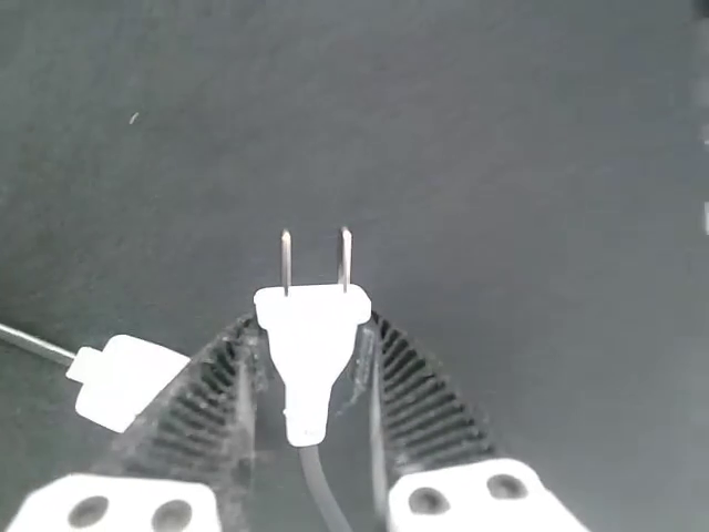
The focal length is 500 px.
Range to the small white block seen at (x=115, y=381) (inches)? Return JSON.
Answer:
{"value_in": 7.8}
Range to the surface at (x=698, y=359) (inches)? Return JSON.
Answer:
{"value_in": 12.4}
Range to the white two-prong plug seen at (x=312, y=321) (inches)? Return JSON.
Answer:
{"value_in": 4.7}
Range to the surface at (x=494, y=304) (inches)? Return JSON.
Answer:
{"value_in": 10.0}
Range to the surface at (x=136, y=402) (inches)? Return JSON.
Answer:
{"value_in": 7.8}
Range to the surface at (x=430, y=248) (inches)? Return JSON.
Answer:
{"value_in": 9.3}
